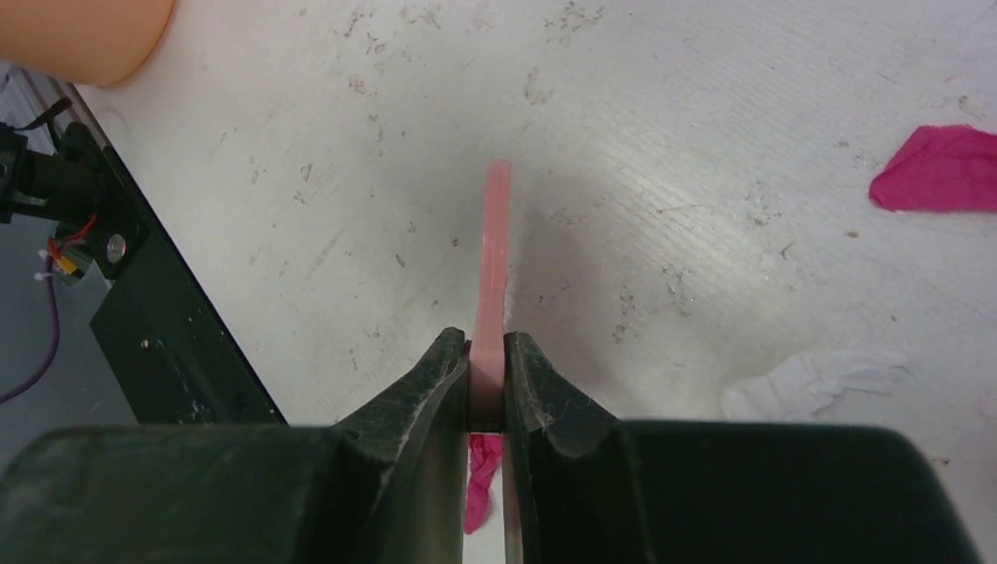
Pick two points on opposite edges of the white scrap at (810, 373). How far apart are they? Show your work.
Actual span ≈ 2.7 cm
Edges: (803, 352), (822, 408)
Span in pixels = √((822 - 803)² + (408 - 352)²) = 59 px
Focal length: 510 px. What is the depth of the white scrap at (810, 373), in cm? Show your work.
Depth = focal length · actual span / span in pixels = 510 · 2.7 / 59 = 23.3 cm
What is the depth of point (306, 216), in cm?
40.2
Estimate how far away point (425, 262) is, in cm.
34.9
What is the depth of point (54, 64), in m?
0.482
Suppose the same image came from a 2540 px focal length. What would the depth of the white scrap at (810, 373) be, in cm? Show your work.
Depth = focal length · actual span / span in pixels = 2540 · 2.7 / 59 = 116.2 cm
